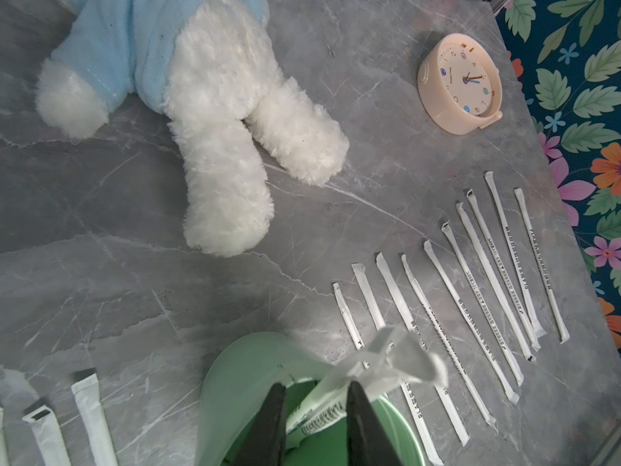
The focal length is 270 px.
Question: Aligning with the blue shirt at (117,47). Lateral correction? Vertical correction?
Answer: 0.136 m to the left, then 0.116 m up.

Question: How far to go forward till I'm level with the blue shirt at (117,47)?
Answer: About 0.155 m.

